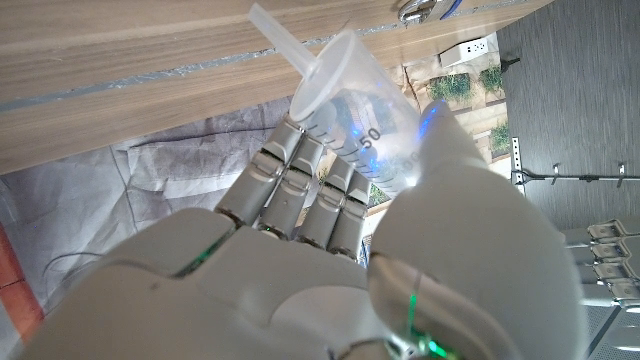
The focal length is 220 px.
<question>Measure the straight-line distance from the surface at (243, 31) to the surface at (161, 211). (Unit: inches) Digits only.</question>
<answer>16.1</answer>
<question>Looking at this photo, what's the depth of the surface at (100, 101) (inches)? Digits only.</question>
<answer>10.3</answer>
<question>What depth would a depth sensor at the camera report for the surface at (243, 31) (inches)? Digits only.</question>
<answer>9.0</answer>
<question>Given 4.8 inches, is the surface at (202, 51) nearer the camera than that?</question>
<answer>no</answer>
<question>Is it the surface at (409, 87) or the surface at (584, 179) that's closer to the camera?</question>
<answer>surface at (409, 87)</answer>
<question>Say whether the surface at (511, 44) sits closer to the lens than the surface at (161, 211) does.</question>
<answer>no</answer>
